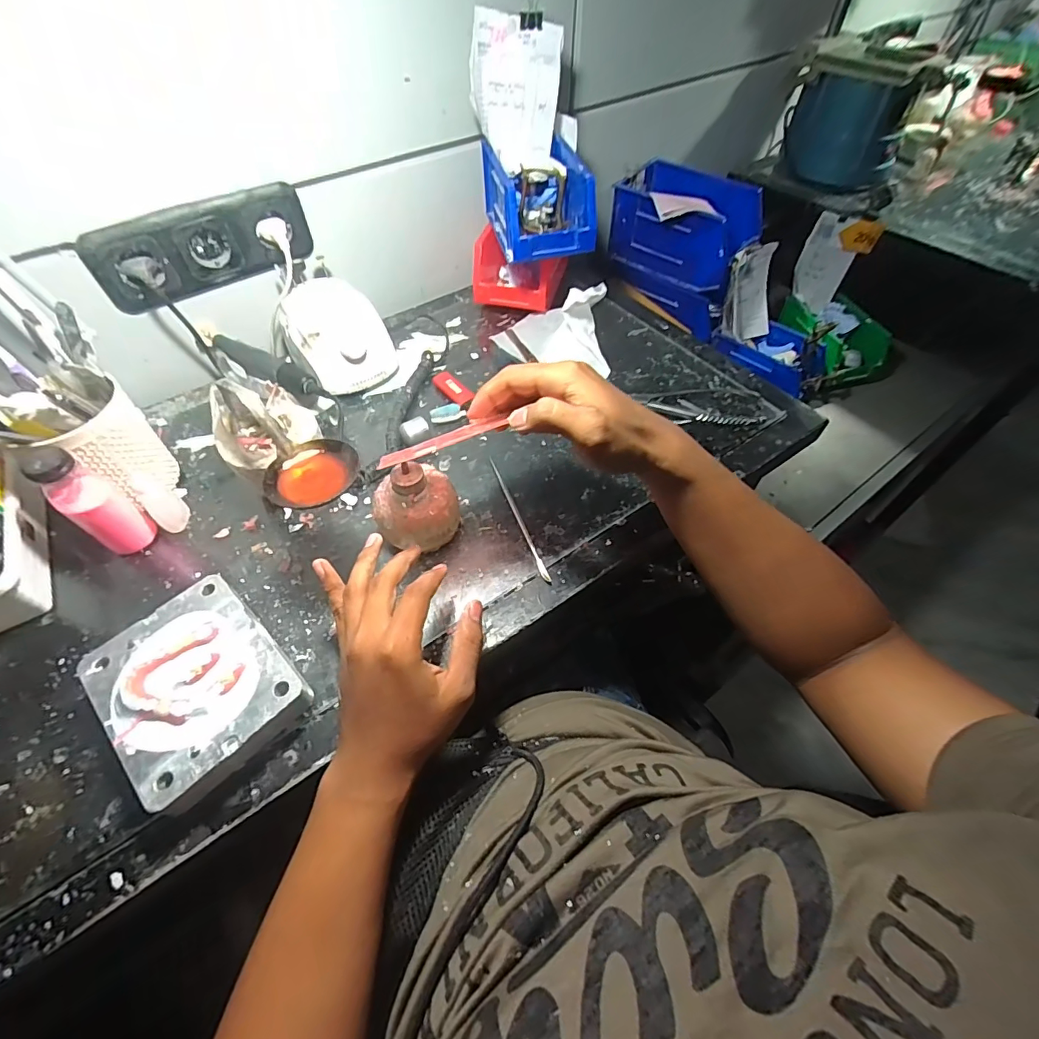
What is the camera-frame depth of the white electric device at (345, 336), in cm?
57.4
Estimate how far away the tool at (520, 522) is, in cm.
47.4
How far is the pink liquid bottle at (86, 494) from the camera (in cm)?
41.4
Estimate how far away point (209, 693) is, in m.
0.339
